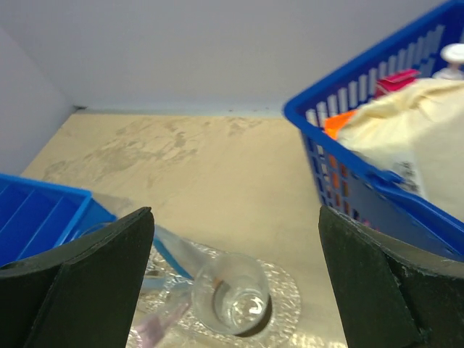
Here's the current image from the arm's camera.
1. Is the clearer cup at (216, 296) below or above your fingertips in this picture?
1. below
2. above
1
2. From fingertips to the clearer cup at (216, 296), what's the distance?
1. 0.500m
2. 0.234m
2
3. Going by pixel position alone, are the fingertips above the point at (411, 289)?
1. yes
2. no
1
